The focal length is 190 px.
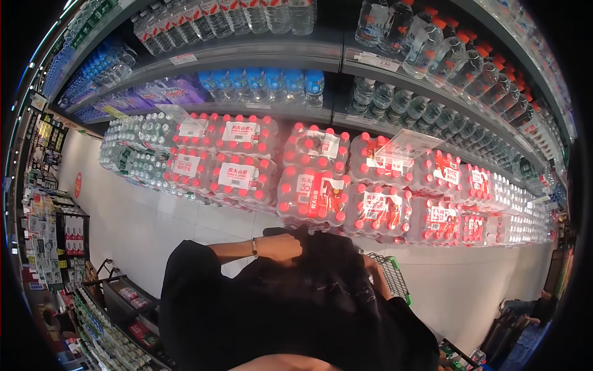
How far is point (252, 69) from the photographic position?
20.17 inches

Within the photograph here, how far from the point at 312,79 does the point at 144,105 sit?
0.84m

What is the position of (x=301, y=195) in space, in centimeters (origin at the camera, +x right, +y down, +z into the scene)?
(2.6, 2.6, 59.4)

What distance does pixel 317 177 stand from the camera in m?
0.60

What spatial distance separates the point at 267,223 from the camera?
5.326ft

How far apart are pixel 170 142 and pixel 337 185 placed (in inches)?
30.93

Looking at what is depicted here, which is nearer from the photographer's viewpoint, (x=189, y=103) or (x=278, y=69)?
(x=278, y=69)

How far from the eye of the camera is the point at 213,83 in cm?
56.6

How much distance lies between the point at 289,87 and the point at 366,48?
0.906ft

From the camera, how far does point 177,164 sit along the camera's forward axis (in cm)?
70.2

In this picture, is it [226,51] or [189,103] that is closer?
[226,51]

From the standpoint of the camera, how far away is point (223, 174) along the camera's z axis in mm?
681

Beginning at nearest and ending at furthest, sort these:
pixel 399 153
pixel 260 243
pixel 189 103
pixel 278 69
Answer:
pixel 260 243 → pixel 278 69 → pixel 399 153 → pixel 189 103

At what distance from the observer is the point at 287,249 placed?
0.46 meters

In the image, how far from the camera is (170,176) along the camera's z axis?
69.4 cm

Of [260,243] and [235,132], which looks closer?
[260,243]

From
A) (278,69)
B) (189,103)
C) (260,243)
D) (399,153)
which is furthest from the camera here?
(189,103)

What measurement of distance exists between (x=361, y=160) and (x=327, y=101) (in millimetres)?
262

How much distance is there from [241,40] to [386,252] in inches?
68.30

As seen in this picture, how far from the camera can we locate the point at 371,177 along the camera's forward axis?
0.63 meters

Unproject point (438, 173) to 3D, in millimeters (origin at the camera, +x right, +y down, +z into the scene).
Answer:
(570, -56, 581)

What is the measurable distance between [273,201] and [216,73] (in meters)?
0.55

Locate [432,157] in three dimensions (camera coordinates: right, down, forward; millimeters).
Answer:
(561, -120, 606)
